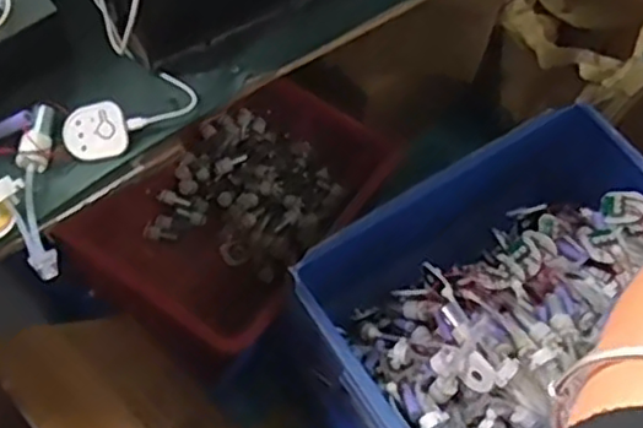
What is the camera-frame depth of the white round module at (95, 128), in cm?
71.1
